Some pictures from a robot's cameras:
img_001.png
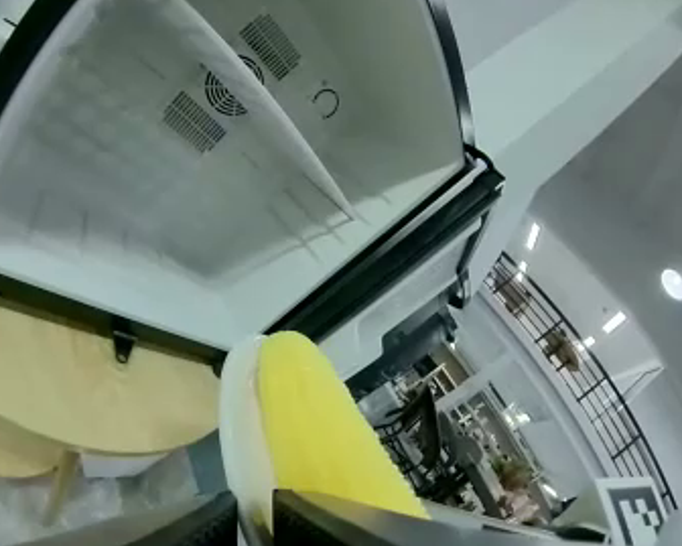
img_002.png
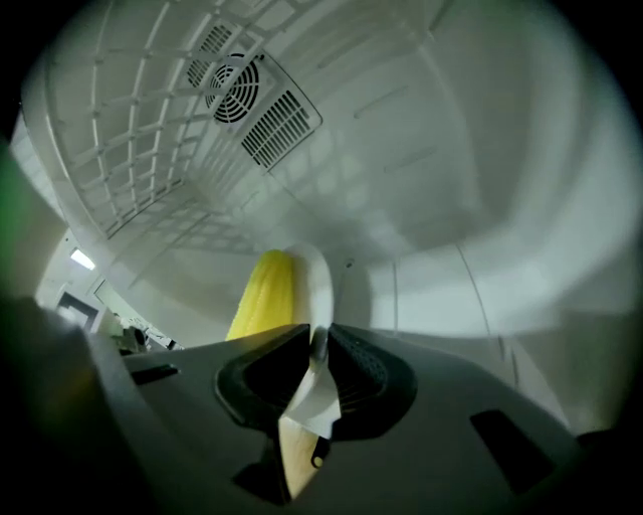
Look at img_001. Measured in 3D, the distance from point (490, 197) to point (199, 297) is 43.5 cm.
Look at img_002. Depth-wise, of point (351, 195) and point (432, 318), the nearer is point (432, 318).
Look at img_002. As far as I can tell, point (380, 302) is 15.2 cm from the camera.
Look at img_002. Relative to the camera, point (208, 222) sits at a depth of 22.7 cm.
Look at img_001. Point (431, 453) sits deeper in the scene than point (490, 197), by 110.3 cm.
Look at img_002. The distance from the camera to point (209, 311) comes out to 19.6 cm.
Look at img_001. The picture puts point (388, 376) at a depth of 205.5 cm.
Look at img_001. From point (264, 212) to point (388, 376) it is 179.4 cm.
